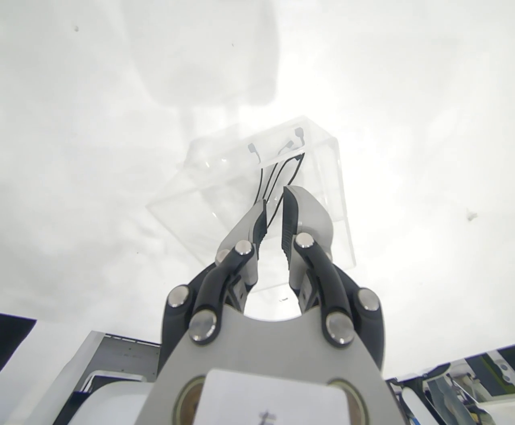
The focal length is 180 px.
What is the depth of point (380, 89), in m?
0.100
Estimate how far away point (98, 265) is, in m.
0.165
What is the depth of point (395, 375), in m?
0.456
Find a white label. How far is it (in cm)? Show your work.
Position in the image: (233, 397)
Edge pixels: (200, 397), (346, 397)
Apparent size = 346 - 200 = 146 px
Physical size ~ 3.4 cm
Distance = focal length * physical size / apparent size = 180 * 3.4 / 146 = 4.2 cm
